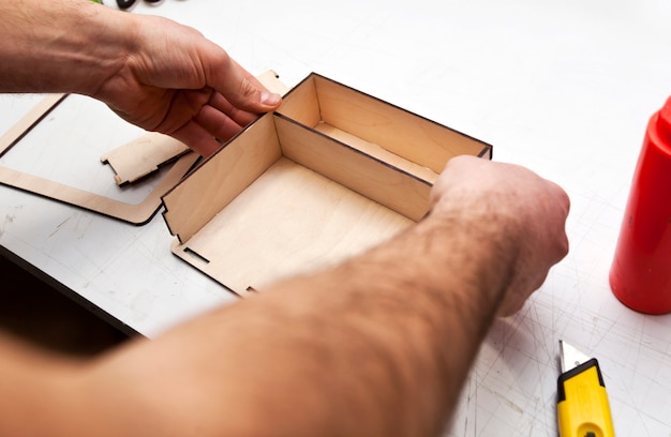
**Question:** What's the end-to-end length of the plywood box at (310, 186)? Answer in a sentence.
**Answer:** It's 25.0 cm long.

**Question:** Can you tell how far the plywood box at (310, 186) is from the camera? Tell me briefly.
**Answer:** Looks like 65.5 cm.

